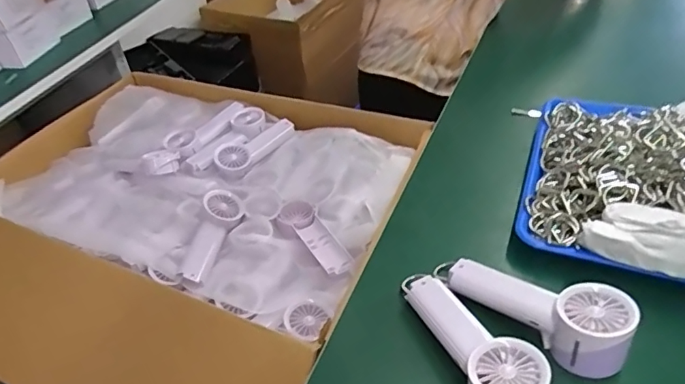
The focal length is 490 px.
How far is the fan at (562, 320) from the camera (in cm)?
48.7
